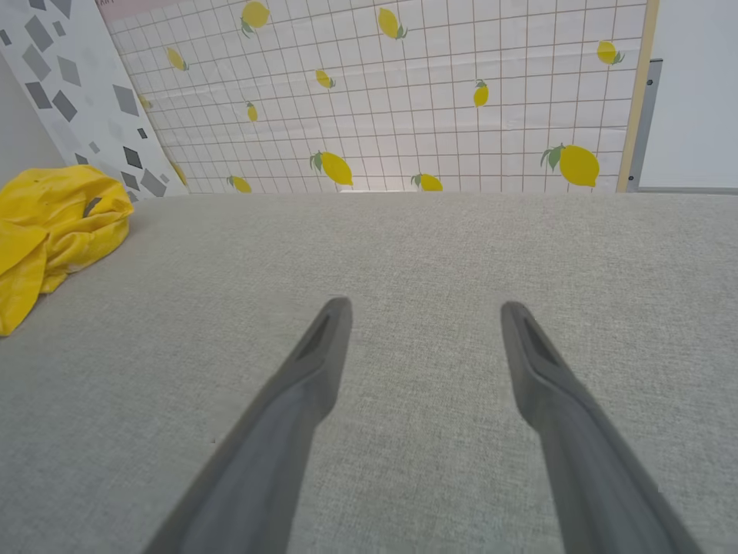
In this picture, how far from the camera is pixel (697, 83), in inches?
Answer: 27.7
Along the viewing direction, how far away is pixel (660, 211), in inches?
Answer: 11.0
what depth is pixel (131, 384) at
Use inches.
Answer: 9.3
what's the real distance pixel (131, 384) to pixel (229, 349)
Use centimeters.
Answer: 5.8
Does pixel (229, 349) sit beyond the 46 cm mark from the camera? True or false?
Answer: False.
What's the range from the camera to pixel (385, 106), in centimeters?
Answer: 84.5
